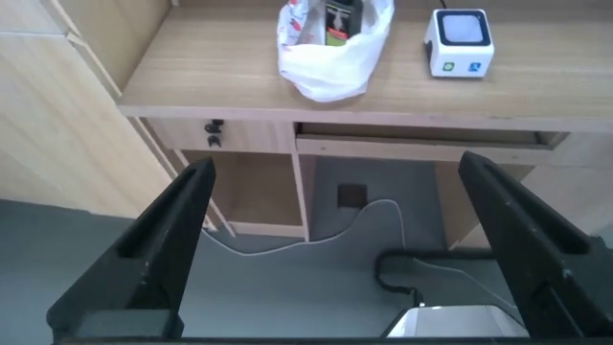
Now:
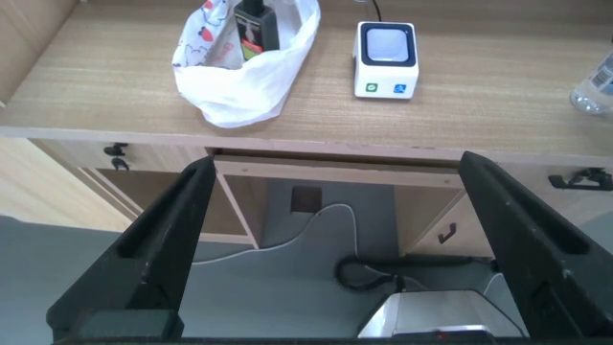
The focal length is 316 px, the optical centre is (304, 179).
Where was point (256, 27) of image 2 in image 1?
[346, 14]
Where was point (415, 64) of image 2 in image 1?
[490, 43]
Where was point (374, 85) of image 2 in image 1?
[451, 64]
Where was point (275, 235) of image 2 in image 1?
[323, 229]
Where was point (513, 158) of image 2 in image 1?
[587, 127]
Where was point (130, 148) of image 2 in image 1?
[225, 125]
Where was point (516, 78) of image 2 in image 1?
[581, 57]
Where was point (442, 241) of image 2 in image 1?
hidden
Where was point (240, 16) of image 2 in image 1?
[331, 6]
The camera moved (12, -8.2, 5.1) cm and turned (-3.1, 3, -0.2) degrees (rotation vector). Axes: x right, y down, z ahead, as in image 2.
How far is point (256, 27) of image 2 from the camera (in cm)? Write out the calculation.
In image 1: (346, 14)
Lens distortion: small
With the camera's turn undone = (346, 14) rotated by (3.1, -3, 0.2) degrees = (331, -7)
Shift in x = 331 - 256 = 75 px
Pixels from centre = 331 - 304 = 27 px
Depth = (focal length * move right - pixels from centre * move ahead) / shift = (316 * 12 - 27 * 5.1) / 75 = (3792 - 137.7) / 75 = 3654.3 / 75 = 48.7 cm
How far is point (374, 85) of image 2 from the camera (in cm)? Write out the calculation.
In image 1: (451, 64)
Lens distortion: small
With the camera's turn undone = (451, 64) rotated by (3.1, -3, 0.2) degrees = (435, 48)
Shift in x = 435 - 374 = 61 px
Pixels from centre = 435 - 304 = 131 px
Depth = (focal length * move right - pixels from centre * move ahead) / shift = (316 * 12 - 131 * 5.1) / 61 = (3792 - 668.1) / 61 = 3123.9 / 61 = 51.2 cm
